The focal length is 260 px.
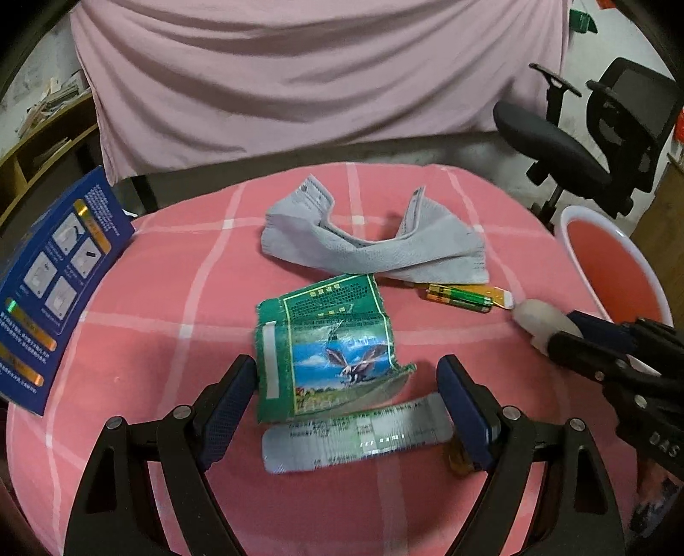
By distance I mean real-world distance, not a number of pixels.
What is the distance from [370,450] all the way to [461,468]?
0.132 ft

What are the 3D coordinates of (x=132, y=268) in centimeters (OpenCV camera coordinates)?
(-16.3, -1.6, 15.4)

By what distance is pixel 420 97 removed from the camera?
69.8 centimetres

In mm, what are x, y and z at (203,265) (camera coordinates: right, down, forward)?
(-95, -16, 160)

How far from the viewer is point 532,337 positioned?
0.417 ft

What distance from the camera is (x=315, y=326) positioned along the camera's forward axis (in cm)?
12.2

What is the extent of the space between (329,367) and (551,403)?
0.411 feet

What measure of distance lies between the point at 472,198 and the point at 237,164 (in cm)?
96.3

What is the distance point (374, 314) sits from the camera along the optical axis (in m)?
0.131

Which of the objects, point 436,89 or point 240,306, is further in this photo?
point 436,89

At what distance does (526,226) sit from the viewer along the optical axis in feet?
0.665

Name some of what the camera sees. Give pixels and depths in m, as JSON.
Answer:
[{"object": "pink checked tablecloth", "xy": [179, 274], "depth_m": 0.153}, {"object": "green wrapper", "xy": [329, 355], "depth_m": 0.118}]

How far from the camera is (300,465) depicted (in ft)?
0.277

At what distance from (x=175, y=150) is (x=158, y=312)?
0.913 m

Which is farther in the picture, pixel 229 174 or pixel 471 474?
pixel 229 174

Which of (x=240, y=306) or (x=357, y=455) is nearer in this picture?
(x=357, y=455)

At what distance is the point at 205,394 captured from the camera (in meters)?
0.076

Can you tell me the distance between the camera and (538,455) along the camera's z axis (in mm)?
52
